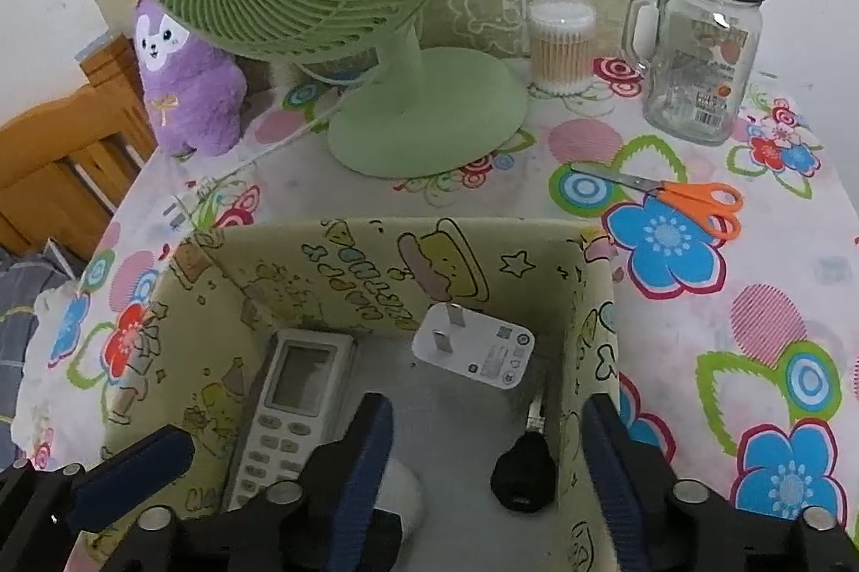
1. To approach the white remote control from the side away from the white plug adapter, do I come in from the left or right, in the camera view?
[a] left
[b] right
[a] left
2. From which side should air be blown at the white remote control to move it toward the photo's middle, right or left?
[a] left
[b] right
[a] left
